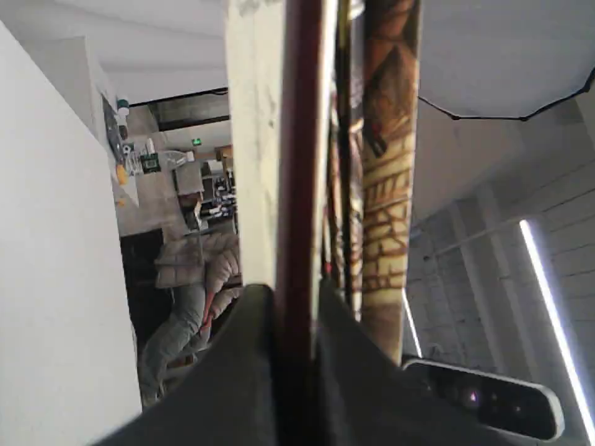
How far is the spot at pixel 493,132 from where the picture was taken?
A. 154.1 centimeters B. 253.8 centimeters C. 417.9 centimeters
C

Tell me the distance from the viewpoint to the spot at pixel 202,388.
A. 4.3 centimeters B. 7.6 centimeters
B

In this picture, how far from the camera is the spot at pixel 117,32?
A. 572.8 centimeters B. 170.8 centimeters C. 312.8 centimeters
B

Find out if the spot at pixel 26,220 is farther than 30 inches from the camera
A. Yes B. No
B

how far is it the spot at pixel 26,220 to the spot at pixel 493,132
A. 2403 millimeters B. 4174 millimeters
B

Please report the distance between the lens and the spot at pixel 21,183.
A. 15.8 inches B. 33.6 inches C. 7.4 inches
A

